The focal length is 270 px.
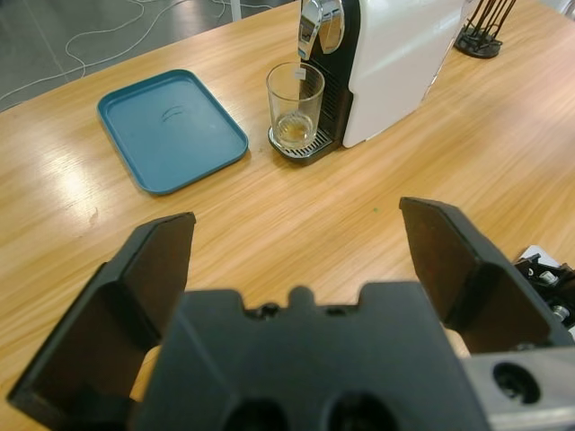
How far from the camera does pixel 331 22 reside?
26.6 centimetres

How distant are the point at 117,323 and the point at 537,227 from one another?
19.51 inches

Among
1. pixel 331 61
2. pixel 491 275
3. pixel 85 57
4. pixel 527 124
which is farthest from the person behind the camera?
pixel 85 57

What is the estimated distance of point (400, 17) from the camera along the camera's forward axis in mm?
274

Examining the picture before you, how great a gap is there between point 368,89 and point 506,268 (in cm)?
32.7

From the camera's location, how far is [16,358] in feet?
0.901

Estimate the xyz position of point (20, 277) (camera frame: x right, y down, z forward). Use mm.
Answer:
(-330, 54, 313)

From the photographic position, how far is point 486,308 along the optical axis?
76 mm

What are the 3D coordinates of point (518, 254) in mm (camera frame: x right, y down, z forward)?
(300, 29, 353)

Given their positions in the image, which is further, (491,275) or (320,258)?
(320,258)

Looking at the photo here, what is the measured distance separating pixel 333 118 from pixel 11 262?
453 mm

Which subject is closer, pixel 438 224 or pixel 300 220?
pixel 438 224

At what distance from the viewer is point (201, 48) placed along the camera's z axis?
0.523 metres

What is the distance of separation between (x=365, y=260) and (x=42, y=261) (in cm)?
40.1

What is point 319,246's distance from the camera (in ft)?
1.142

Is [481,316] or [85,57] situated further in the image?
[85,57]

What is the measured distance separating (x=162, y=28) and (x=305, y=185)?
85.73 inches

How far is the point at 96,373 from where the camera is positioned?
0.214 feet

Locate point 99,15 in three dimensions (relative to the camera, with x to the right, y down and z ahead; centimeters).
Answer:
(-142.6, -159.3, 188.6)

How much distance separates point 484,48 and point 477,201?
405mm

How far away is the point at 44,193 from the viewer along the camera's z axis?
364 mm

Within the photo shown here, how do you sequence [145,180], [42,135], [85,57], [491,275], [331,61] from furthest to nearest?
[85,57] → [42,135] → [145,180] → [331,61] → [491,275]

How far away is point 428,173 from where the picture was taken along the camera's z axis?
40.9 cm
